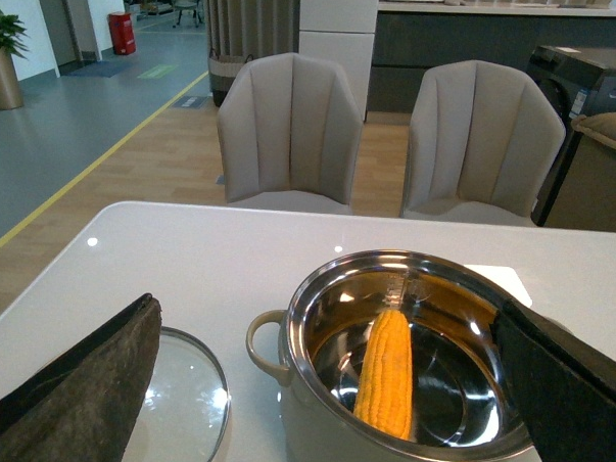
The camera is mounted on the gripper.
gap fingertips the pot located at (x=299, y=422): 28.5 centimetres.
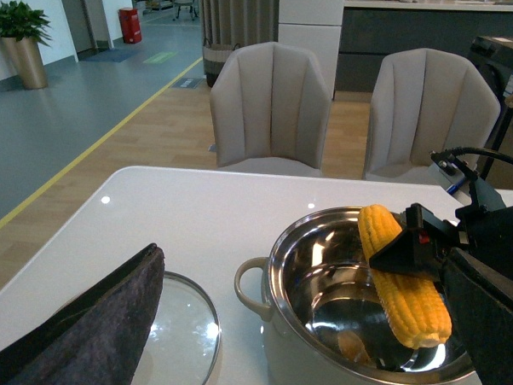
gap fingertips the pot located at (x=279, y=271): 28.4 centimetres.
